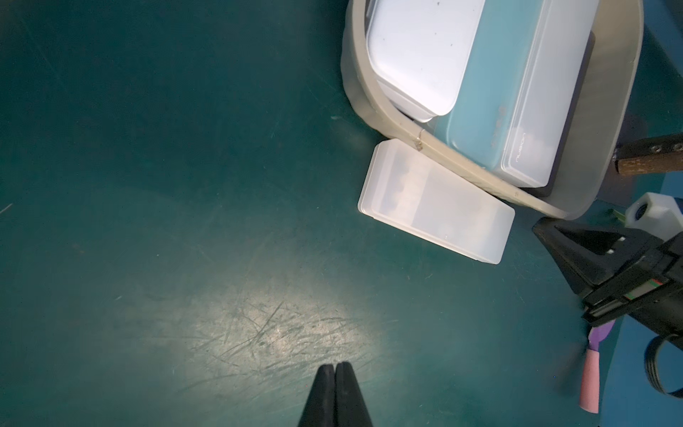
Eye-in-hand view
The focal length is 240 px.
hey which is further back, the storage box at pixel (609, 111) or point (112, 375)
Answer: the storage box at pixel (609, 111)
At what distance from the camera does point (416, 266) appear? A rough figure will do. Spell it out.
Answer: two hundred sixty-eight millimetres
From the camera, how far is the pencil case at pixel (435, 202)? A rough figure will do. Spell it out.
Answer: two hundred thirty-nine millimetres
